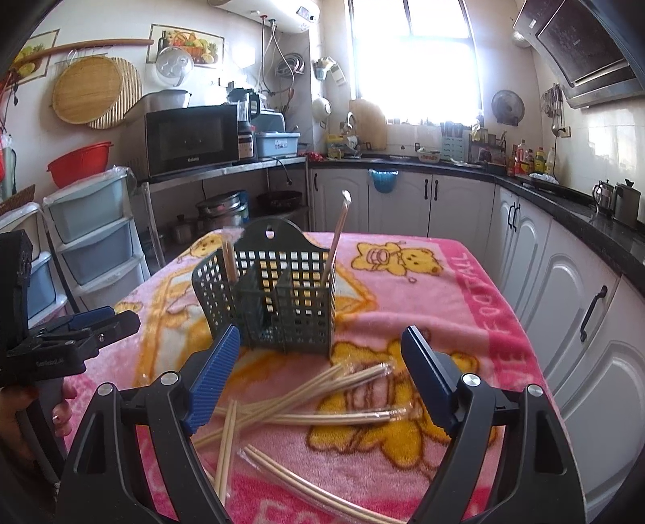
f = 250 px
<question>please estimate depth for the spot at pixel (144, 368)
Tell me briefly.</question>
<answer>Depth: 0.27 meters.</answer>
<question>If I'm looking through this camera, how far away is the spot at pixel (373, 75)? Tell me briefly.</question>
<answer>That's 1.70 meters.</answer>
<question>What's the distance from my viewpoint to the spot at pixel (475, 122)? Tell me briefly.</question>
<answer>The depth is 1.41 meters.</answer>
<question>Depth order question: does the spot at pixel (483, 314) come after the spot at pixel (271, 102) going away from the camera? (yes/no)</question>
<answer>No</answer>
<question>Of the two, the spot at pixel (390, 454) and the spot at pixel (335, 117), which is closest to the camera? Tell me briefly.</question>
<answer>The spot at pixel (390, 454) is closer to the camera.</answer>
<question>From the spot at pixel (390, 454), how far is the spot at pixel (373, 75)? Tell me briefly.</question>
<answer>That's roughly 2.46 meters.</answer>
